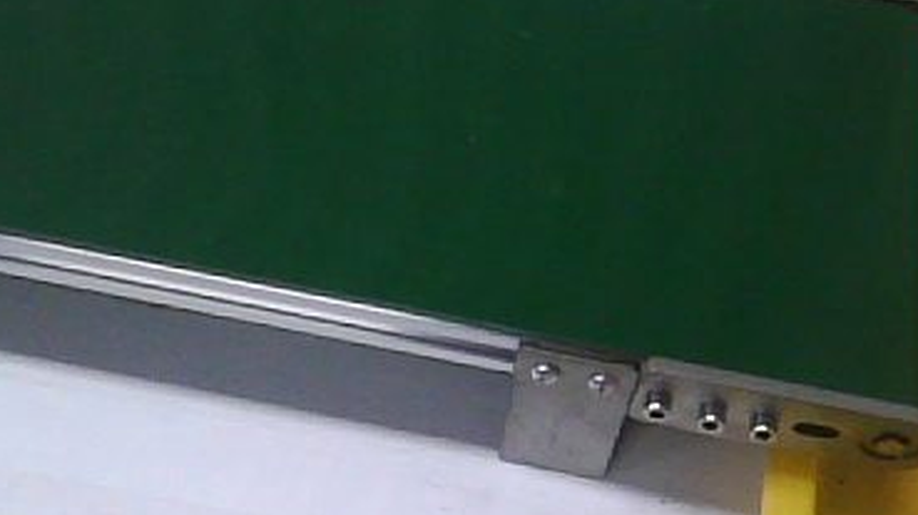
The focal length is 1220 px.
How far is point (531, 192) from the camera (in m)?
0.353
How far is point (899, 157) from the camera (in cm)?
36.1
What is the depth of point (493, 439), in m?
0.390
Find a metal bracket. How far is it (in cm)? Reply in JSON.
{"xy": [570, 399], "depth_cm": 34.4}
